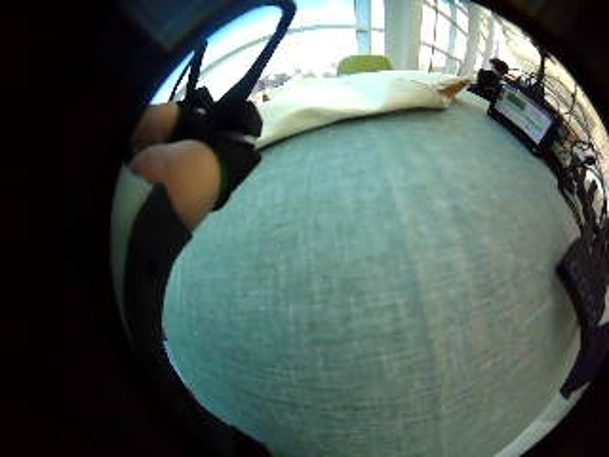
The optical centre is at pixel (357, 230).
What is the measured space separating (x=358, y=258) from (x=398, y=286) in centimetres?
2.3

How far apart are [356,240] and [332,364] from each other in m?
0.06

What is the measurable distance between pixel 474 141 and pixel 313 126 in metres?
0.17

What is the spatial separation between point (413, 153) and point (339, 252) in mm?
94

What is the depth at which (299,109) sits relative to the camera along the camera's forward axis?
0.12 m

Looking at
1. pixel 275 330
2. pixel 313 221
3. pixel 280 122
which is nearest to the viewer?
pixel 275 330

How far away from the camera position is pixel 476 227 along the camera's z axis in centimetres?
7.4

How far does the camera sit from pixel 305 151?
0.12 meters

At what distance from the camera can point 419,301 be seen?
6.0 cm

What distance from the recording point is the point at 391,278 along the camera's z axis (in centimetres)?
6.6

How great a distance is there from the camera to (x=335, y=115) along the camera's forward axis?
4.98 inches

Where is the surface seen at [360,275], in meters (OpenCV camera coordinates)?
(0.002, 0.020, 0.068)

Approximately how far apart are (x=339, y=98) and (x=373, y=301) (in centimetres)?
18.0

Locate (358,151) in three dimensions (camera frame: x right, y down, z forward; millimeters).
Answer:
(1, -61, 111)

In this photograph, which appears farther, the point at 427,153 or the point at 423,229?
the point at 427,153

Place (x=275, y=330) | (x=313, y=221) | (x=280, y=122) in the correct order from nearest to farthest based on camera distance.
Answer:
(x=275, y=330) < (x=313, y=221) < (x=280, y=122)

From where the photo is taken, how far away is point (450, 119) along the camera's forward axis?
145 mm

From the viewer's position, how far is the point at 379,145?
11.3 centimetres

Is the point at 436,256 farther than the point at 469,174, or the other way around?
the point at 469,174

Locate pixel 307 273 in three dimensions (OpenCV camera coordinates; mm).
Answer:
(-24, 20, 71)

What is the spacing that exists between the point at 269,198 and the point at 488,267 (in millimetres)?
142

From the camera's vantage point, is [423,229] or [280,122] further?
[280,122]

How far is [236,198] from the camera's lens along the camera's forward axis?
0.10m
